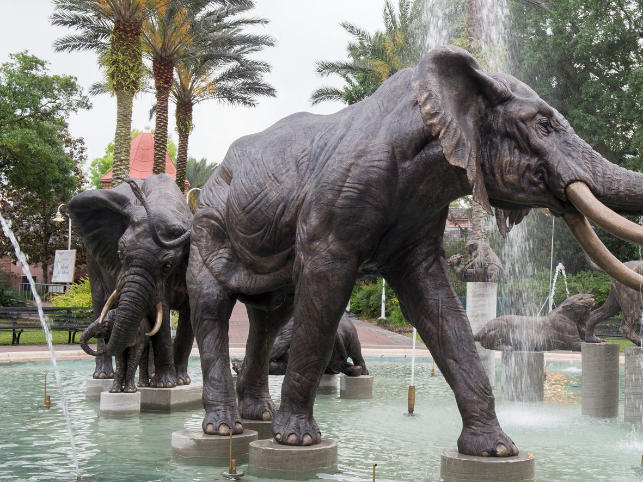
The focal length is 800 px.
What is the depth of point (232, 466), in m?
5.059
